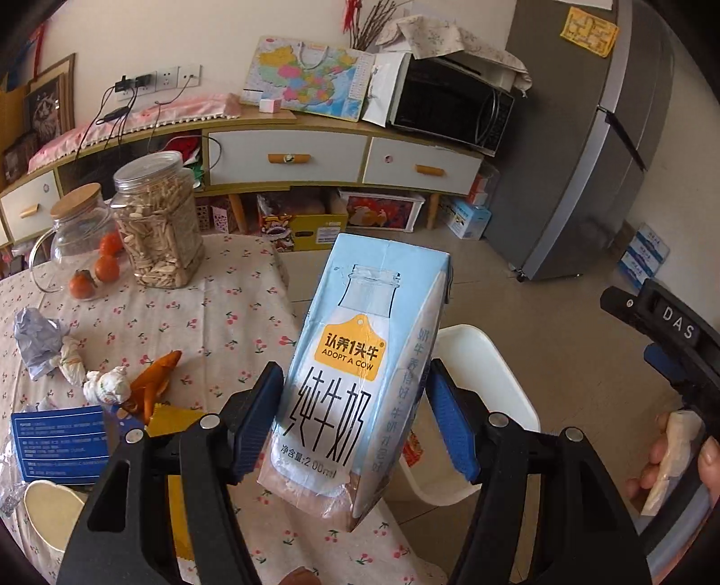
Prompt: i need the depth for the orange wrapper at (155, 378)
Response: About 19.8 centimetres

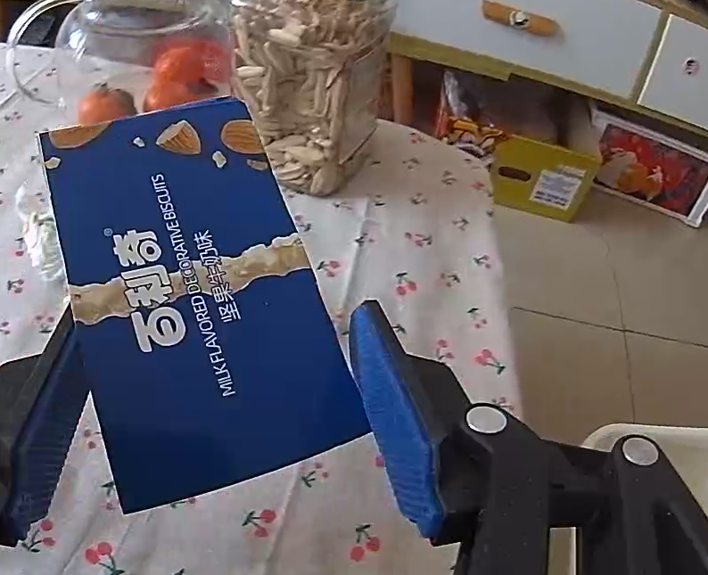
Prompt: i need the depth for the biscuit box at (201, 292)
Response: About 11.0 centimetres

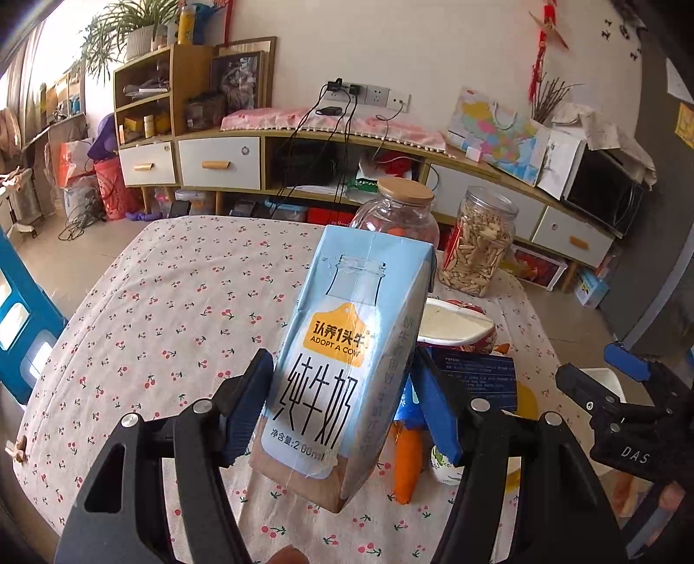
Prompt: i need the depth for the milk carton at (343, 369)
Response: About 8.9 centimetres

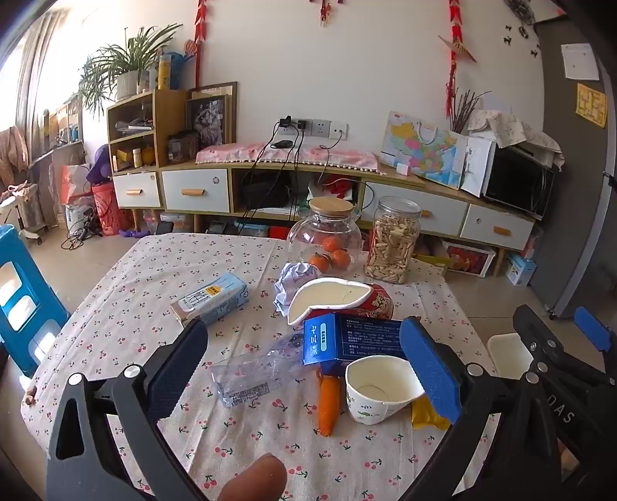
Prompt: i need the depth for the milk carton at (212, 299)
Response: About 32.7 centimetres

